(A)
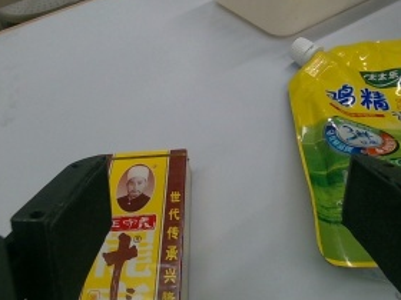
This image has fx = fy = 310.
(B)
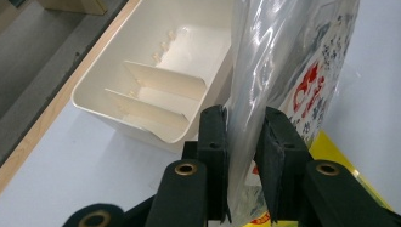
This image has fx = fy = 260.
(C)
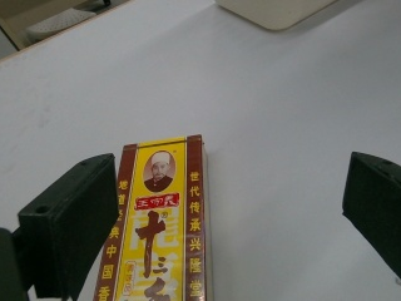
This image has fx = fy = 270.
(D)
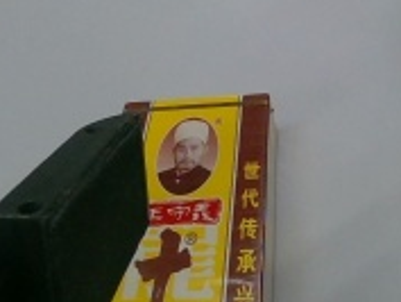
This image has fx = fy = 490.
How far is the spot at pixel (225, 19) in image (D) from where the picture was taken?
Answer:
10.0 in
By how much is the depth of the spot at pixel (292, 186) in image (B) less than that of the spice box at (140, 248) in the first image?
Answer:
3.1 in
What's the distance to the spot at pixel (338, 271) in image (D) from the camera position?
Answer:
6.6 in
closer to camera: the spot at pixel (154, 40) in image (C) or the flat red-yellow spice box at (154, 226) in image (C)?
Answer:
the flat red-yellow spice box at (154, 226) in image (C)
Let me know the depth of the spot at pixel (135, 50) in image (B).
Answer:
15.2 in
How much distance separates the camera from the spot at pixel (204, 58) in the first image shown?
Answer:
11.7 in
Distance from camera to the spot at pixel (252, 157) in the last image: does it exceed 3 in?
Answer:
yes
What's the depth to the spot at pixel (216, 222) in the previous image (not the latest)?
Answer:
6.9 in
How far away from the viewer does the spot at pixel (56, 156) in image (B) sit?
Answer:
15.6 in
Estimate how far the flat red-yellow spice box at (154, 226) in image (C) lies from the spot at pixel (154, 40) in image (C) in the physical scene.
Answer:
9.9 in
